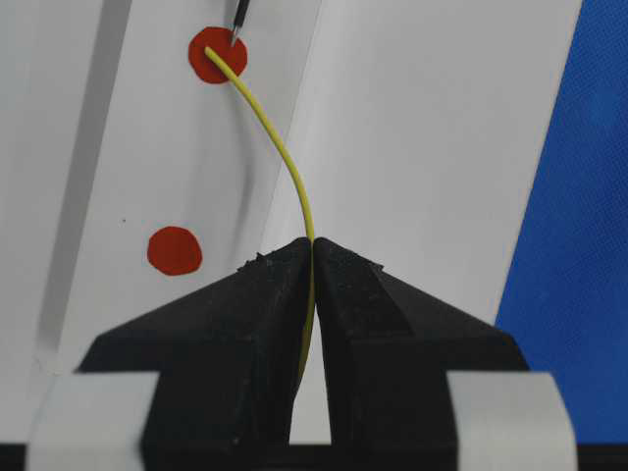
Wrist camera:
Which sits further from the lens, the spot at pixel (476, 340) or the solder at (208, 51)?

The solder at (208, 51), by depth.

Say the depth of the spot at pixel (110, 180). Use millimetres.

That's 189 mm.

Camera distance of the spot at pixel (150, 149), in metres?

About 0.187 m.

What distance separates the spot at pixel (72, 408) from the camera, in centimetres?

6.7 cm.

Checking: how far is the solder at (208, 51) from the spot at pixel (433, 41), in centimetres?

Around 8.0 cm, point to point.

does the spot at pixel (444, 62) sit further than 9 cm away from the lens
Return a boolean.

true

